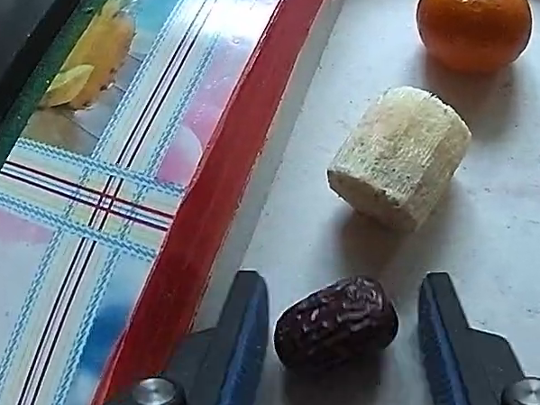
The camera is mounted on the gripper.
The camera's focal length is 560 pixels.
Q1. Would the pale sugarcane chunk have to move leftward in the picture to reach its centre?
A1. Yes

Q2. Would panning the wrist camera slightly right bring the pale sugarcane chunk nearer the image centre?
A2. Yes

